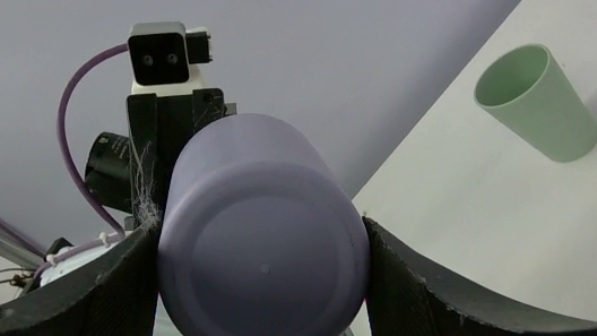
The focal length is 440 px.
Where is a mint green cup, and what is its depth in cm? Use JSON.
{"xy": [535, 110], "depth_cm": 45.7}
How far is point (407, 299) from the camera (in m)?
0.10
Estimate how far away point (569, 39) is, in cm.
61.6
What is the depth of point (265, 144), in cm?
13.0
